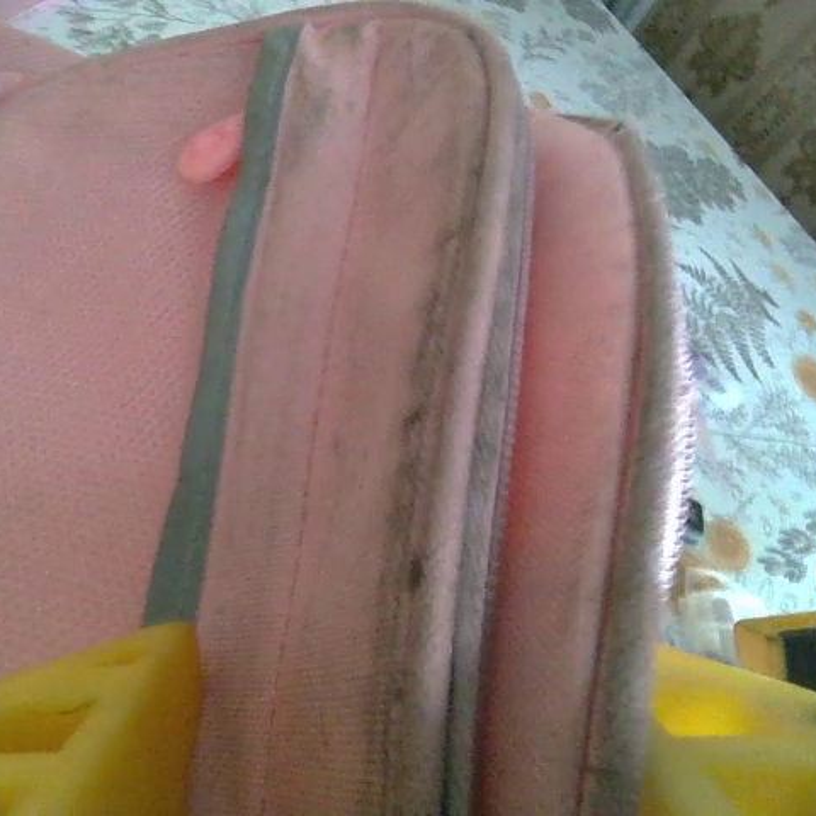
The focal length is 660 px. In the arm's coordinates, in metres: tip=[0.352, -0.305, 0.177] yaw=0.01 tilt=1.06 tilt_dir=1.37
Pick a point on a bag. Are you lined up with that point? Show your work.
Bag: at (22, 442)
Spot straight below the gripper: (363, 651)
Gap right in the picture ≈ -0.056 m
Gap up in the picture ≈ 0.039 m
Picture right, in the arm's axes = (cos(yaw), sin(yaw)) = (cos(0.01), sin(0.01)) = (1.000, 0.010)
Picture up, in the arm's axes = (-sin(yaw), cos(yaw)) = (-0.010, 1.000)
Move = gap right · picture right + gap up · picture up = -0.056 · (1.000, 0.010) + 0.039 · (-0.010, 1.000) = (-0.056, 0.038) m
Target = tip + move = (0.352, -0.305) + (-0.056, 0.038) = (0.296, -0.267) m
Length of the move = √((-0.056)² + 0.038²) = 0.068 m
Lined up (within 0.02 m)? 0.068 ≥ 0.02, so no
